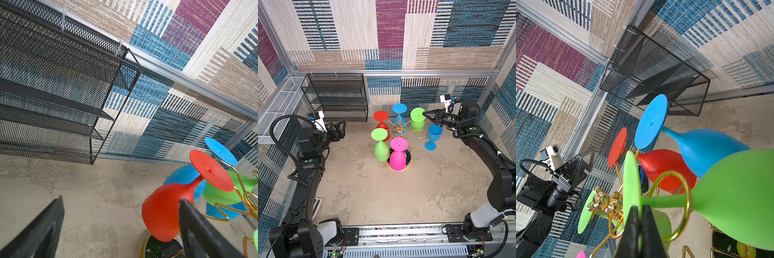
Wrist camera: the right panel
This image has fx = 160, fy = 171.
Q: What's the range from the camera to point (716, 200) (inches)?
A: approx. 4.8 inches
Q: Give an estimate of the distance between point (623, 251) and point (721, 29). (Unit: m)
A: approx. 0.447 meters
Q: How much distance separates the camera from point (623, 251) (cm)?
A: approx. 6.2 centimeters
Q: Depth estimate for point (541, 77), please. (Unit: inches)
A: approx. 27.0 inches
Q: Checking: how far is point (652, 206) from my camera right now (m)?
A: approx. 0.116 meters
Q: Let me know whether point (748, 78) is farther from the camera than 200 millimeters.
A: yep
